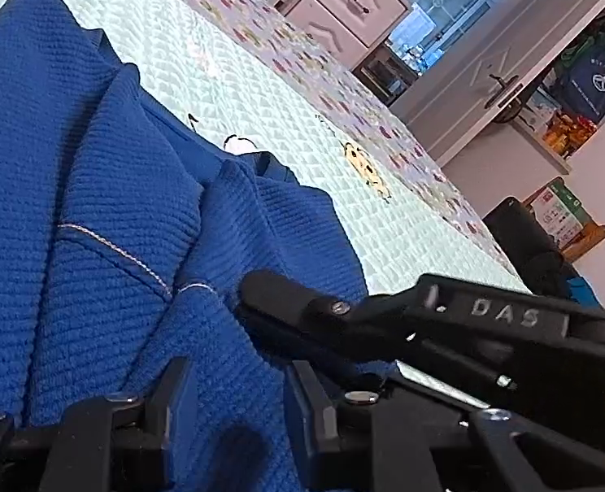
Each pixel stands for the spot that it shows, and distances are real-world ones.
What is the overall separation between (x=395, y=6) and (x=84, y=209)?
2428mm

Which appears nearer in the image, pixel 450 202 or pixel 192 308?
pixel 192 308

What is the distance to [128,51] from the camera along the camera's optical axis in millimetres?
382

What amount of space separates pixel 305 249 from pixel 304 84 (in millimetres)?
607

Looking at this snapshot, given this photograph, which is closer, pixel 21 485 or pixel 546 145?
pixel 21 485

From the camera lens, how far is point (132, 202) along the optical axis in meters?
0.197

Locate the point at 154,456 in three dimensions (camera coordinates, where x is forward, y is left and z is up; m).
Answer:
(0.093, 0.024, -0.035)

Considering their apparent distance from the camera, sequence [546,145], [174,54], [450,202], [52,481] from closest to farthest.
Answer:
[52,481]
[174,54]
[450,202]
[546,145]

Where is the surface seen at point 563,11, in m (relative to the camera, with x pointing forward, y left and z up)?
(2.581, -1.287, 1.108)

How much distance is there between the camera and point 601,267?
2.260 meters

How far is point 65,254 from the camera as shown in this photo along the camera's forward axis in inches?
6.21

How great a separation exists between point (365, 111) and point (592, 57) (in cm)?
201.0

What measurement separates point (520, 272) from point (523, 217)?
0.694 feet

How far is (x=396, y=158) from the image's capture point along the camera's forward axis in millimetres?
1051

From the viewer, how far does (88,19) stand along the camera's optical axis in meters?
0.362

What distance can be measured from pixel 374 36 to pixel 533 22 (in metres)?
0.956

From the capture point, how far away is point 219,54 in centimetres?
57.9

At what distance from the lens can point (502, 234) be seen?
6.332 ft

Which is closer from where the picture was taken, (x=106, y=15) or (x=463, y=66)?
(x=106, y=15)

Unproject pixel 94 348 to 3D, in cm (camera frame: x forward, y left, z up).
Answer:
(14.4, 5.2, -2.6)

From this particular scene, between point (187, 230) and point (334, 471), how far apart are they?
133 mm

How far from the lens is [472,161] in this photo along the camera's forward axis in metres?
2.945

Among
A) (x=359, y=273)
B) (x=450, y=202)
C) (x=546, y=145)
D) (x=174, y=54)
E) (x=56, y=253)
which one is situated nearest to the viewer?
(x=56, y=253)
